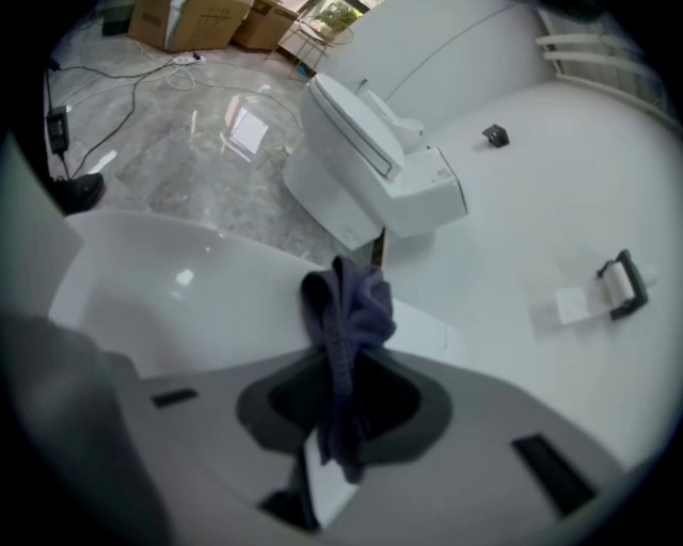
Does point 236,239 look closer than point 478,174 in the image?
Yes

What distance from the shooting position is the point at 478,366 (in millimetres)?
354

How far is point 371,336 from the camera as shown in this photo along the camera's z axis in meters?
0.105

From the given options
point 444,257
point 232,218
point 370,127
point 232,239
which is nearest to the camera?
point 232,239

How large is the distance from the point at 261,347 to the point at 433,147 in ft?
2.963

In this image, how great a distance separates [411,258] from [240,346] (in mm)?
804

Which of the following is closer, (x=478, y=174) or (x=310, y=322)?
(x=310, y=322)

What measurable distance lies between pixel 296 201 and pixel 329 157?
10.52 inches

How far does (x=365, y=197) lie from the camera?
56.0cm

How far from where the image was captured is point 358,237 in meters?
0.789

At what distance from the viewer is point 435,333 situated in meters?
0.242

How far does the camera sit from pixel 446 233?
0.688 meters

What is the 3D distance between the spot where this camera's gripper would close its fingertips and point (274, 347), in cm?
4.1

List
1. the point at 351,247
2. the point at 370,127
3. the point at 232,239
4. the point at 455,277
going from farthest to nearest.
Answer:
the point at 351,247 > the point at 455,277 > the point at 370,127 > the point at 232,239

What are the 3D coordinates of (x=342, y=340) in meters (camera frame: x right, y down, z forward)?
(-0.001, 0.044, 0.097)

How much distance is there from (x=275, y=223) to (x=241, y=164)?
0.294 metres

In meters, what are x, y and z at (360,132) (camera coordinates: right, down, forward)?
(0.044, -0.385, 0.369)

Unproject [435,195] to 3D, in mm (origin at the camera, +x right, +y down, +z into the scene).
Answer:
(300, -245, 460)

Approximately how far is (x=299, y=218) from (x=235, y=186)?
289 millimetres

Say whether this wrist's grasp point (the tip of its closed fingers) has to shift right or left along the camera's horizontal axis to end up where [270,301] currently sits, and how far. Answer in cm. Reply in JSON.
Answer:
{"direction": "left", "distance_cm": 3.6}

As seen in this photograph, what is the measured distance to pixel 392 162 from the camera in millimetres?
441

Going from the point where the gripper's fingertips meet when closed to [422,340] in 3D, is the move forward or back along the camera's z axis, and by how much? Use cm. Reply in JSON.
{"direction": "forward", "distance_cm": 9.8}

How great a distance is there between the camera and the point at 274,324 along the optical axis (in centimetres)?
8.7

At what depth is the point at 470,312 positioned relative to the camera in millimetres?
459

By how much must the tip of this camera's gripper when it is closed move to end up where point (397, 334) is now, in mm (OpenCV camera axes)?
(66, 18, 60)

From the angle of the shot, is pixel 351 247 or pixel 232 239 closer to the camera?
pixel 232 239

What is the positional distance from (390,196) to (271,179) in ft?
1.640
